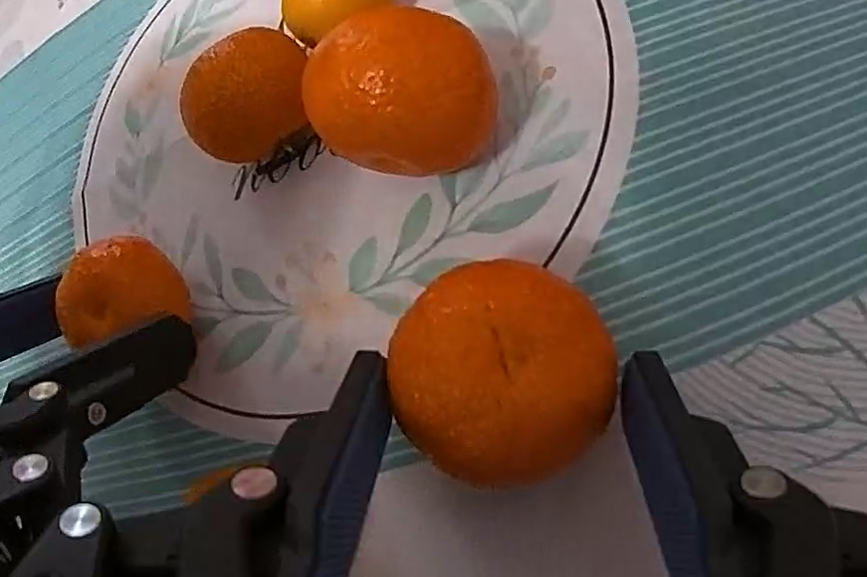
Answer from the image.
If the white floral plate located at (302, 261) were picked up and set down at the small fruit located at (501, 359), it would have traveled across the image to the right.
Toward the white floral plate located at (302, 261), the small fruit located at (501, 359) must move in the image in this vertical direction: up.
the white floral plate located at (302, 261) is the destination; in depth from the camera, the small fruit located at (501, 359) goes farther
